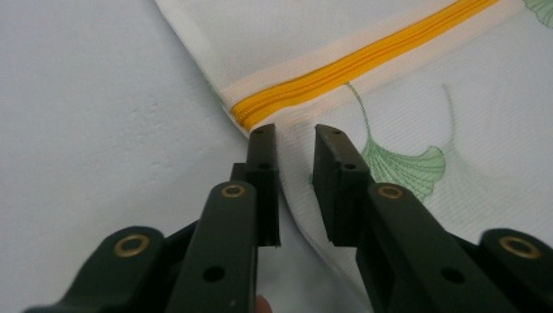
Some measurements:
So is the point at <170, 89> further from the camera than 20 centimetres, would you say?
No.

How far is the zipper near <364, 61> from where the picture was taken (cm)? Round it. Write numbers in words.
Fourteen centimetres.

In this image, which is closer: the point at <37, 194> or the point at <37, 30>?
The point at <37, 194>.

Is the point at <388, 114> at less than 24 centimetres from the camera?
Yes.

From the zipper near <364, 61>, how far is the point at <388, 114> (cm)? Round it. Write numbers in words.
Three centimetres.

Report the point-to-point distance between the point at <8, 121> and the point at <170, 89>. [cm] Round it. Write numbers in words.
Seven centimetres.

